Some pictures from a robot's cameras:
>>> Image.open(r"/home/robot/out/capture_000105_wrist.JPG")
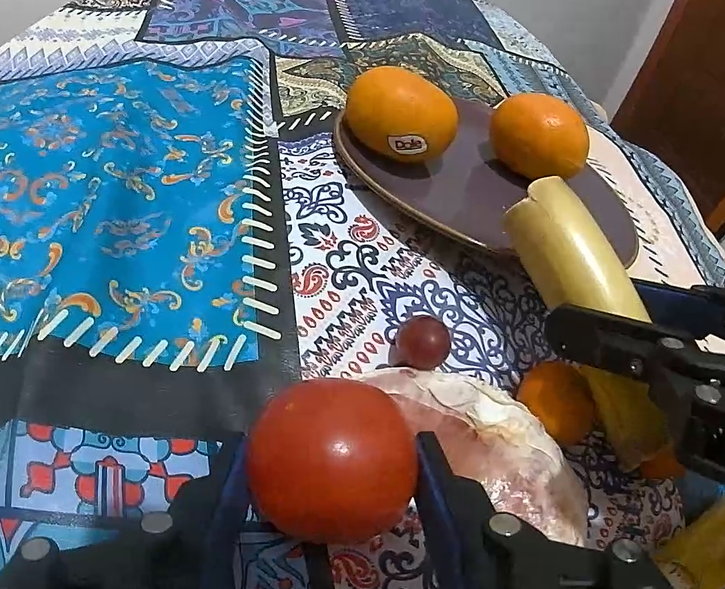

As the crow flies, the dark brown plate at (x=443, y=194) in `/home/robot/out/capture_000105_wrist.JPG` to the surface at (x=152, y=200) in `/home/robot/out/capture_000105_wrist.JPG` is 5.9 inches.
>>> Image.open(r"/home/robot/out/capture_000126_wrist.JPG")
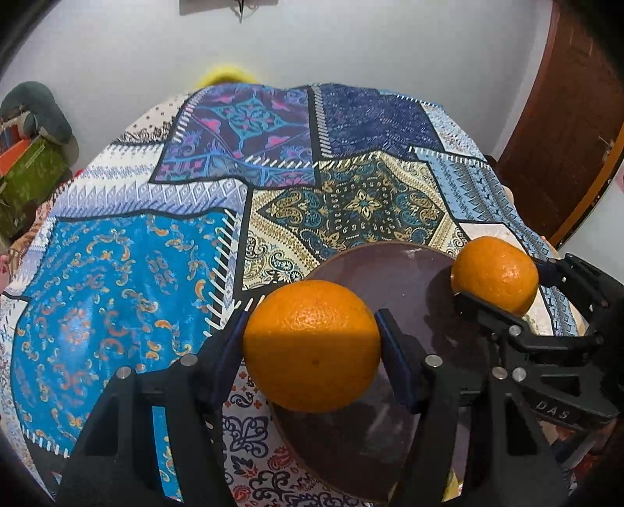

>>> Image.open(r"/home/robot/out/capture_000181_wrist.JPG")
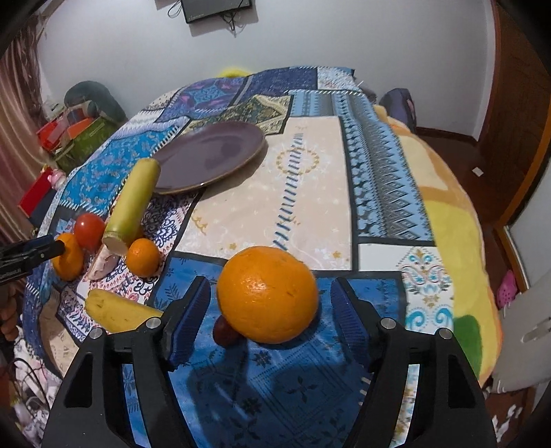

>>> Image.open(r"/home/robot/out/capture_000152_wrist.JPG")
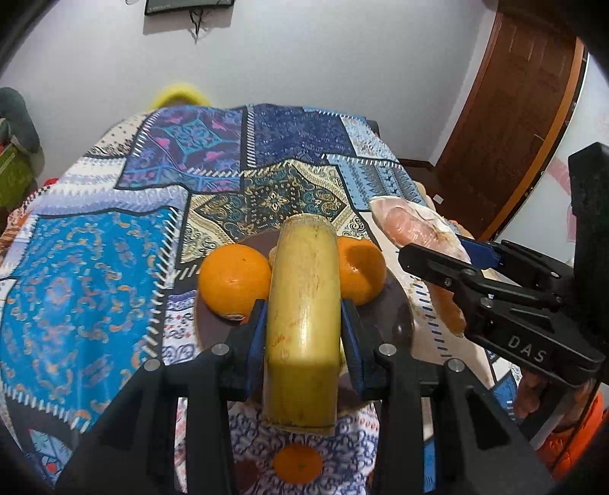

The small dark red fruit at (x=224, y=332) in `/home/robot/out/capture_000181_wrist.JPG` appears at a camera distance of 5.3 inches.
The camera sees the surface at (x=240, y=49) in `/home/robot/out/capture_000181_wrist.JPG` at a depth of 36.8 inches.
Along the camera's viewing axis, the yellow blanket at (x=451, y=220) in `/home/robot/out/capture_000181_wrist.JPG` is 6.9 inches out.
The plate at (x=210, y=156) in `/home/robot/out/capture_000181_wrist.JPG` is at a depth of 11.3 inches.
